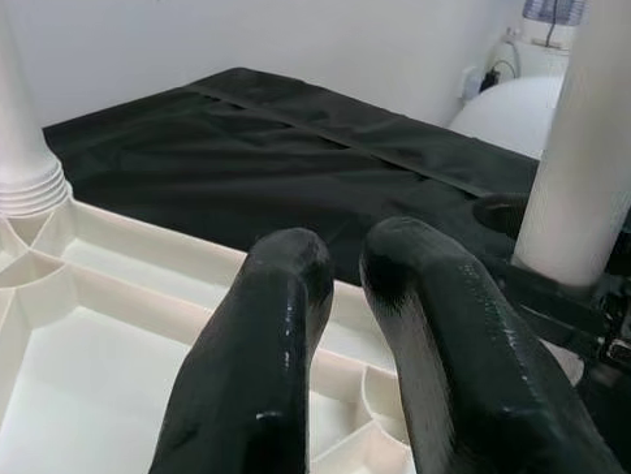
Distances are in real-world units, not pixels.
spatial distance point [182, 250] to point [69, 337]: 8.6 centimetres
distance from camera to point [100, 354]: 29.4 centimetres
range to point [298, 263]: 8.1 centimetres
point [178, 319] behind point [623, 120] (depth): 9.4 centimetres
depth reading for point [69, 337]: 30.0 centimetres
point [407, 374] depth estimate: 7.9 centimetres
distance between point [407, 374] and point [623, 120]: 18.8 centimetres
